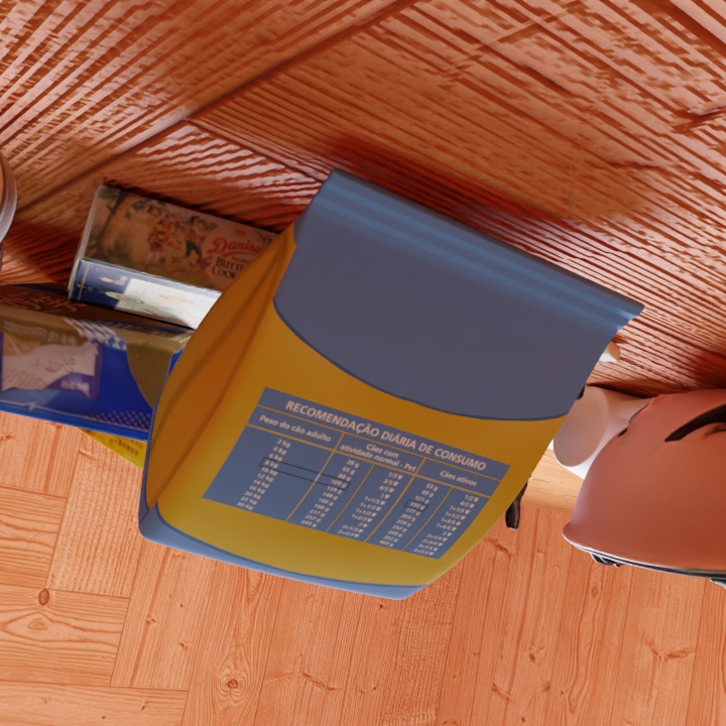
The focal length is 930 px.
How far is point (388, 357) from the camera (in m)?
0.379
